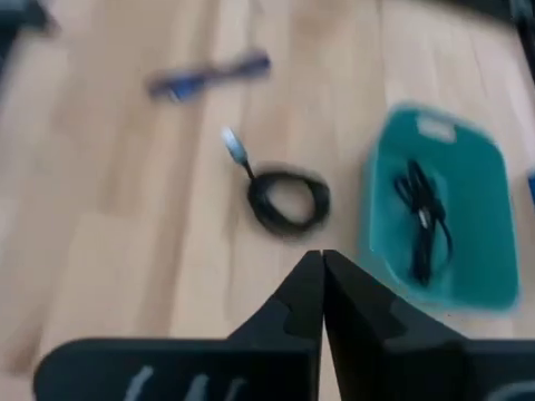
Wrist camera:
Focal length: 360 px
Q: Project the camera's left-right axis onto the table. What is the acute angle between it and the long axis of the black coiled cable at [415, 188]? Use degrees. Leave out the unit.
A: 89
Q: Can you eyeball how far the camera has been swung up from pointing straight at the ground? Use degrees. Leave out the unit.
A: 28
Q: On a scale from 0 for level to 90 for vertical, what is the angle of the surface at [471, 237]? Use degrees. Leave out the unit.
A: 80
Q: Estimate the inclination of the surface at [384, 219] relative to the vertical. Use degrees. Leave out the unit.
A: 89
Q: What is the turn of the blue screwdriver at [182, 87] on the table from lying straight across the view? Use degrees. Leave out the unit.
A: 33
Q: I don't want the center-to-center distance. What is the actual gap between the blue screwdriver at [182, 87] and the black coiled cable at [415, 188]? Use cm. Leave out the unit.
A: 19.6
